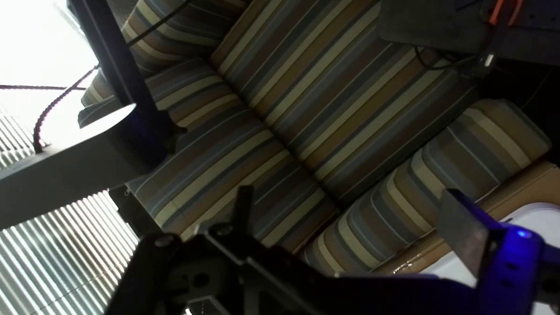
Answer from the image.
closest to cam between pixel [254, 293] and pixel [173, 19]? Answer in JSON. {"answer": "pixel [254, 293]"}
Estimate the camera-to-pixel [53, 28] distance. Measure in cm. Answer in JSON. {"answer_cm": 153.5}
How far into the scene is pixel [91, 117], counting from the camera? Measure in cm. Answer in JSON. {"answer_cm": 86.7}
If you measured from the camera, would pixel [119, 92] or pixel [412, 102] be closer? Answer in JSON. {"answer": "pixel [119, 92]"}
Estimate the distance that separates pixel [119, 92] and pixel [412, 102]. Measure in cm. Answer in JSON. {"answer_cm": 70.6}
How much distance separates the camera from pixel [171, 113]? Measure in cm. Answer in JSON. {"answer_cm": 87.4}
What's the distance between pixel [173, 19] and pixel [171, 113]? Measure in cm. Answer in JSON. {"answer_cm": 23.1}
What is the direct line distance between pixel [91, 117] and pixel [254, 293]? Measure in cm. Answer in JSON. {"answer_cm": 91.3}
